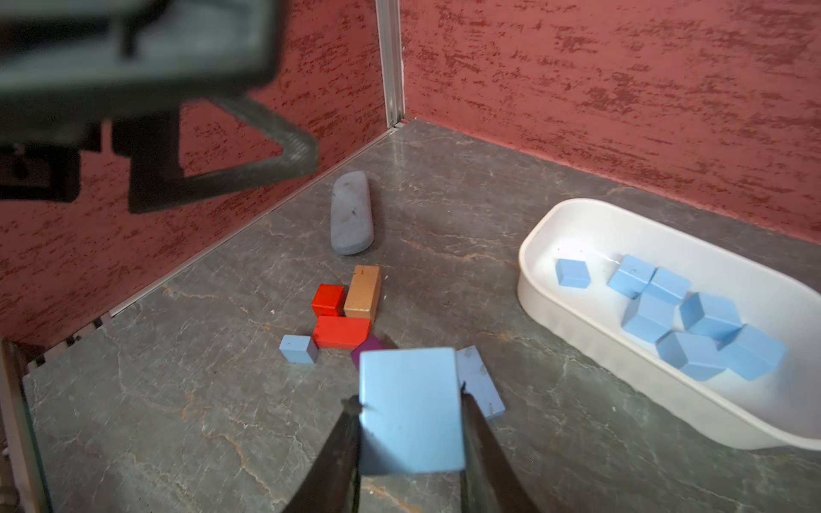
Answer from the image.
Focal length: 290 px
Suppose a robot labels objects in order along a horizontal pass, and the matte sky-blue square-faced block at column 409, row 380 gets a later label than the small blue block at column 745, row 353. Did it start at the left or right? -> right
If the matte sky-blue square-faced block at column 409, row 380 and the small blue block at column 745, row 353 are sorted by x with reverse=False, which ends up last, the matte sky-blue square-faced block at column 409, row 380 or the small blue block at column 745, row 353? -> the small blue block
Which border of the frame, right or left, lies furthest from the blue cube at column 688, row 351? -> left
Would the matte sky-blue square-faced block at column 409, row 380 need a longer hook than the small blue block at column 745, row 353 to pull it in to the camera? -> no
